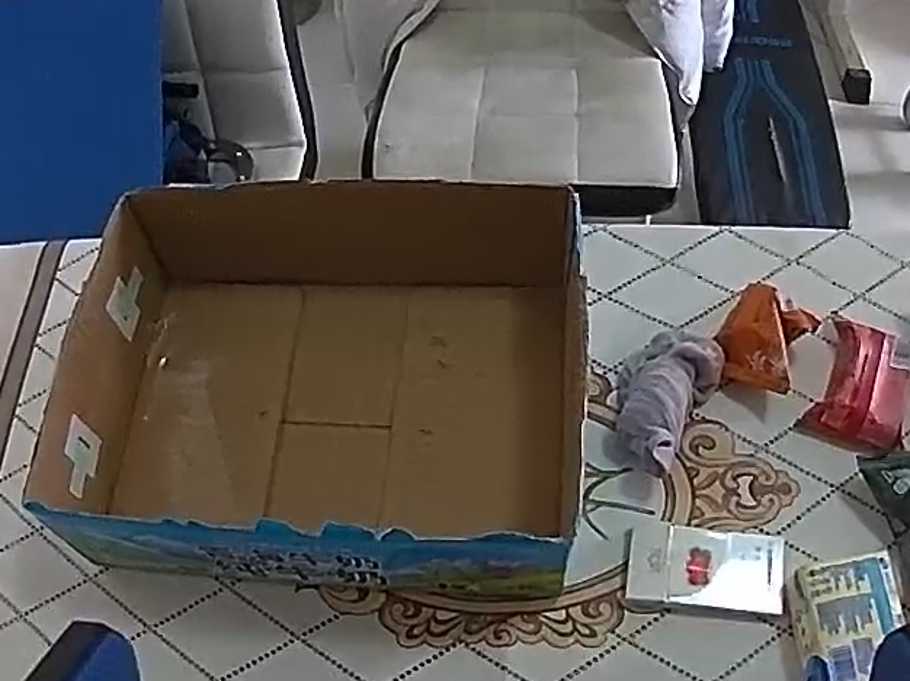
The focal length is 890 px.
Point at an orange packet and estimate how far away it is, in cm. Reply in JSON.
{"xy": [762, 341], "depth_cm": 62.2}
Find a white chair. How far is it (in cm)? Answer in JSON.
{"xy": [522, 106], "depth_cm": 124.7}
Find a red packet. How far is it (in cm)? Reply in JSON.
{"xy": [859, 381], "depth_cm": 61.6}
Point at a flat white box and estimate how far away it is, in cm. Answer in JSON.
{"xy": [705, 574], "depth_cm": 56.5}
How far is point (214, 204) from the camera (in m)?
0.619
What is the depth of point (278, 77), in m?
1.126
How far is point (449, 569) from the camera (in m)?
0.516
